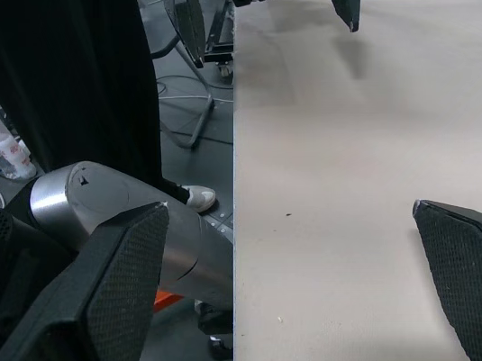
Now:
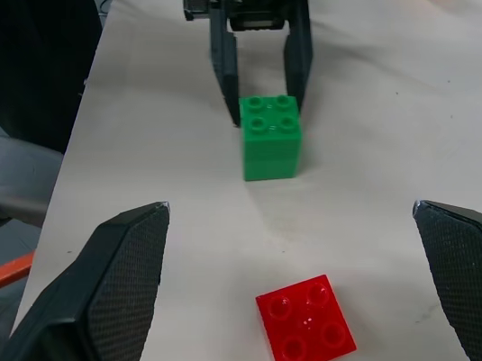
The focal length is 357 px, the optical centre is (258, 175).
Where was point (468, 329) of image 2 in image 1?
on the gripper
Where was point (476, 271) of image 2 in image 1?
on the gripper
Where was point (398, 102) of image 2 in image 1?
out of view
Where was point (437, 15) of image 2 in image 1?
out of view
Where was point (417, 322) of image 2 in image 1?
out of view
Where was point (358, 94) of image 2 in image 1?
out of view
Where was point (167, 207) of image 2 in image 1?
on the gripper
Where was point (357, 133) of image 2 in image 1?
out of view
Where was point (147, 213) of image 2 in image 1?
on the gripper
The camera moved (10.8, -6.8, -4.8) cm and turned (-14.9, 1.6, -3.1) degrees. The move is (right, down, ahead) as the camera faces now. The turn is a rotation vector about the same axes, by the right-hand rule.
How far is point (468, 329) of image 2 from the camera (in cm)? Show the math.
Same point in image 1: it moves with the camera, so can't triangulate
Depth ≈ 7.7 cm
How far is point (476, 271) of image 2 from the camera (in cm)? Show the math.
Same point in image 1: it moves with the camera, so can't triangulate
Depth ≈ 7.5 cm
